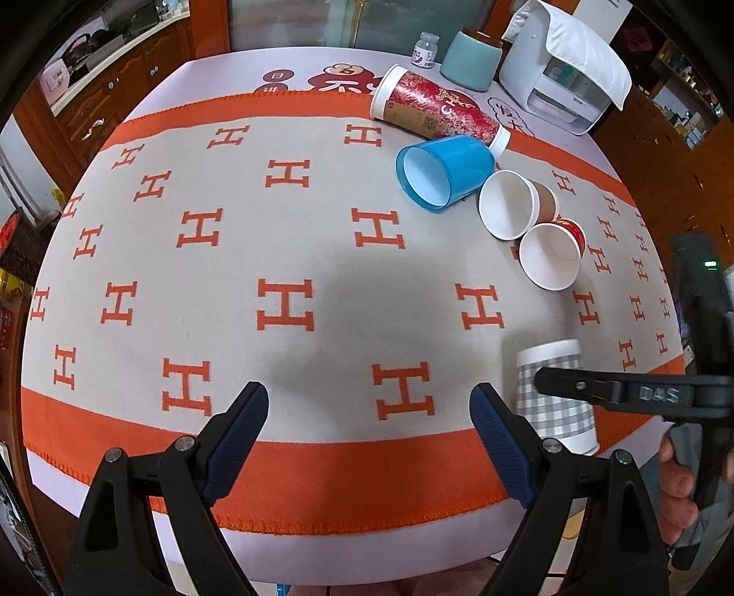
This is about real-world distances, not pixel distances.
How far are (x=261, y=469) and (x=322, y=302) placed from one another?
0.470 ft

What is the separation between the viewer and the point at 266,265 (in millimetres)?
233

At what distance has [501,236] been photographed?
27.4 cm

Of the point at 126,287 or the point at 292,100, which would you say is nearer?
the point at 126,287

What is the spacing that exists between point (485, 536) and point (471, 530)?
2.0cm

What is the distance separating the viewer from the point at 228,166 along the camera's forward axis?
265 millimetres

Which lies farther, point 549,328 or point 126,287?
point 549,328

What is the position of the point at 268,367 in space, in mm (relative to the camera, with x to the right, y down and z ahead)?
(-75, 43, 206)

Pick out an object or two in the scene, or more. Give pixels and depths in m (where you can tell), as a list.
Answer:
- brown cup [516, 204]: 0.251 m
- teal jar [470, 60]
- white appliance [560, 74]
- red cup [553, 259]: 0.248 m
- tall red tumbler [436, 110]: 0.268 m
- blue cup [443, 174]: 0.242 m

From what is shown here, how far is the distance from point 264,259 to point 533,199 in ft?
0.85

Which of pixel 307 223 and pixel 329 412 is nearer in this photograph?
pixel 329 412

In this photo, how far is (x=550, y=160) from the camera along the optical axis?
15.18 inches

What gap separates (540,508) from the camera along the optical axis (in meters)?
0.05

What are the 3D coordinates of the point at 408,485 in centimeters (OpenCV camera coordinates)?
(3.4, 13.8, 19.1)

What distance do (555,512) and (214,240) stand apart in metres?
0.29

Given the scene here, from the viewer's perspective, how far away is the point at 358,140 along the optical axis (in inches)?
11.98

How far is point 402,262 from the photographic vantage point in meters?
0.25

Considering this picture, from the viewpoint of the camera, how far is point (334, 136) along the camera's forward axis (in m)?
0.30
